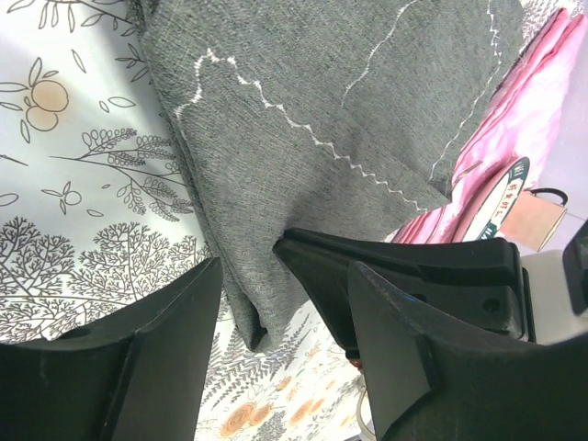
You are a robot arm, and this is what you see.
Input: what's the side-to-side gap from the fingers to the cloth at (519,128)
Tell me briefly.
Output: My estimate is 29.6 cm right.
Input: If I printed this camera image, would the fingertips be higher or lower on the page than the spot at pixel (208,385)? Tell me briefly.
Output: In the camera image, the fingertips appear higher than the spot at pixel (208,385).
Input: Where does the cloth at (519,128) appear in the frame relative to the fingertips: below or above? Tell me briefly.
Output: In the frame, the cloth at (519,128) is above the fingertips.
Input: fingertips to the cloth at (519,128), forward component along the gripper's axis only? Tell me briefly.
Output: 30.4 cm forward.
